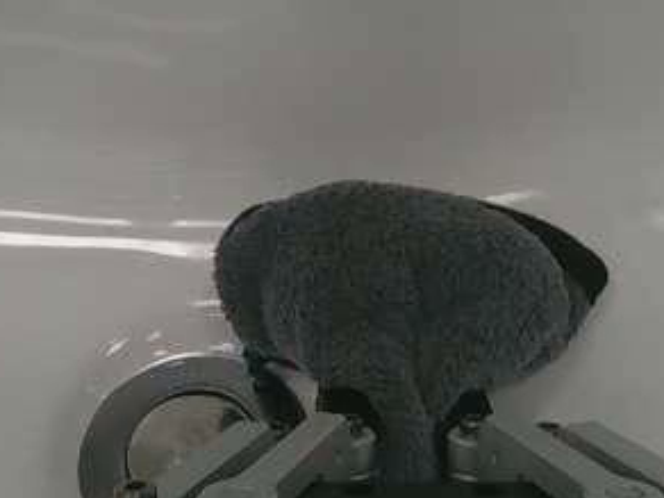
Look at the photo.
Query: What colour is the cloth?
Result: The cloth is dark grey.
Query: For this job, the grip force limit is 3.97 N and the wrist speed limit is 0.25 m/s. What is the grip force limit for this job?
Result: 3.97 N
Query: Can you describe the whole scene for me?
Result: A fuzzy dark cloth is between the jaws of a gripper, in front of a smooth, pale, shiny surface that looks like a sink basin. A round metal ring that looks like a drain is at the lower left, partly hidden by the gripper. Bright streaks of reflected light show on the surface.
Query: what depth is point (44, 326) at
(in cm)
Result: Looks like 25.8 centimetres.
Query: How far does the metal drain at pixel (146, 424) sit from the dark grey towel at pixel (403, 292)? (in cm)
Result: Around 10.0 centimetres, point to point.
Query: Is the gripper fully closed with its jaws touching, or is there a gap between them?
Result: There is a gap between the jaws, with part of the cloth in it.
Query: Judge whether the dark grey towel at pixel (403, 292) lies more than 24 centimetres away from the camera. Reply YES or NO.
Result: NO
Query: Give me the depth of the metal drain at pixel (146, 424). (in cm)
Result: That's 24.3 centimetres.
